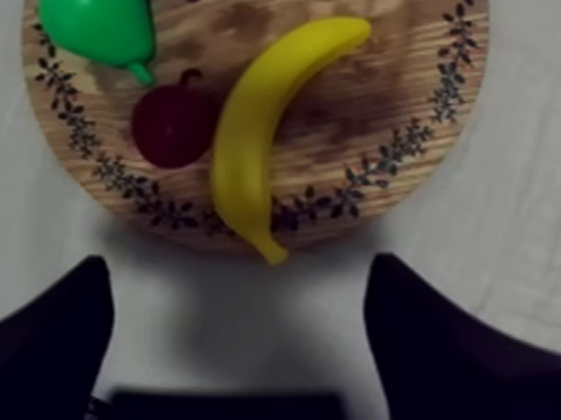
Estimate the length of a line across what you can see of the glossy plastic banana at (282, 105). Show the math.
Physical size ≈ 12.4 cm
Opposite edges: (236, 232), (314, 21)
Apparent size = √((314 − 236)² + (232 − 21)²) = 225 px
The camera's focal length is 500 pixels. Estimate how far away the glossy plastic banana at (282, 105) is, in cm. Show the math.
Depth = focal length × physical size ÷ apparent size = 500 × 12.4 ÷ 225 = 27.6 cm
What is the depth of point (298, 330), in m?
0.30
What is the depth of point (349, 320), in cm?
30.1
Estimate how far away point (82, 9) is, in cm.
25.6
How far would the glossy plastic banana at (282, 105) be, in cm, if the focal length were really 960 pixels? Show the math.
Depth = focal length × physical size ÷ apparent size = 960 × 12.4 ÷ 225 = 52.9 cm
